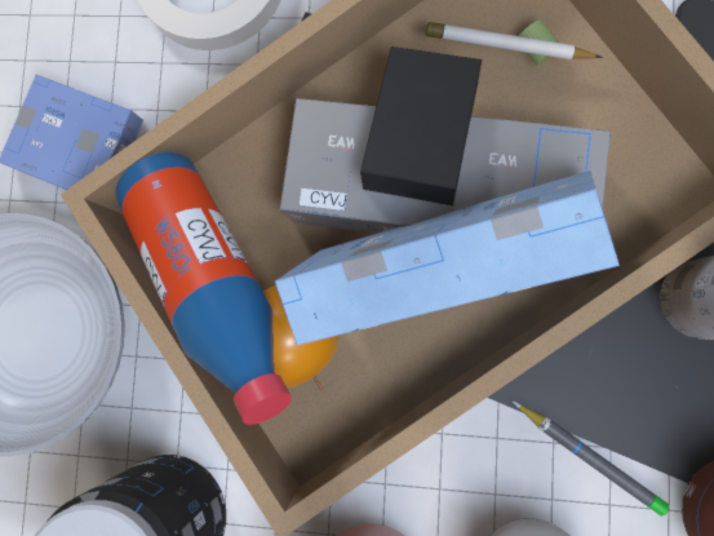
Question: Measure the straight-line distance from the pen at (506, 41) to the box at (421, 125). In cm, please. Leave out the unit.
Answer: 10.8

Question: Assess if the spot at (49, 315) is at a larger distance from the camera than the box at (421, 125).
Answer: Yes.

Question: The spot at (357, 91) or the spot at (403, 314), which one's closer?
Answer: spot at (403, 314)

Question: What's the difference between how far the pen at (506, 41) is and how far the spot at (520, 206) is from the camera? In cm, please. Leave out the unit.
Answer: 11.5

